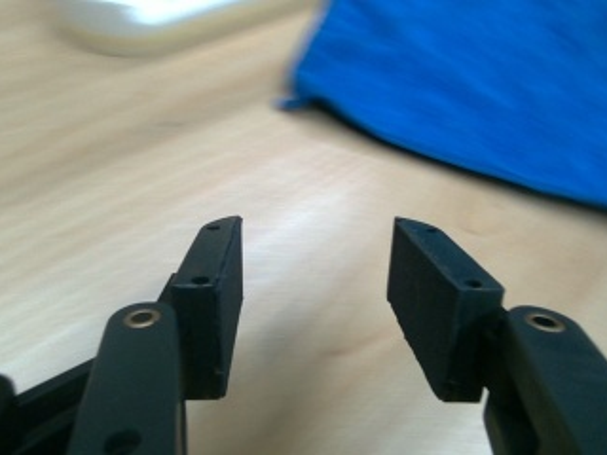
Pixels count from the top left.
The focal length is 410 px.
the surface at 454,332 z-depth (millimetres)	74
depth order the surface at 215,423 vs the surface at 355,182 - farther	surface at 355,182
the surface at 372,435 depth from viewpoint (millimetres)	119
